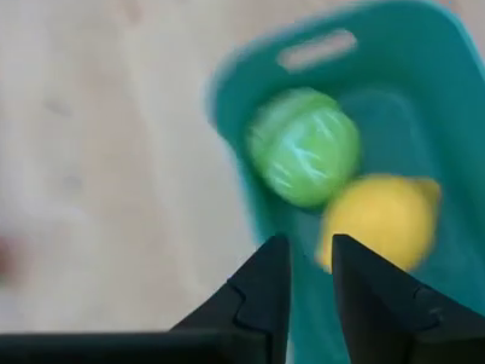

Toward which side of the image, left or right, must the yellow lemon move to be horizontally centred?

left

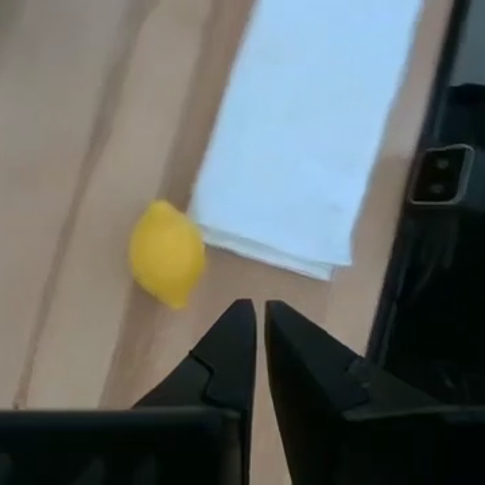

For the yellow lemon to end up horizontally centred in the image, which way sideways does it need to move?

right

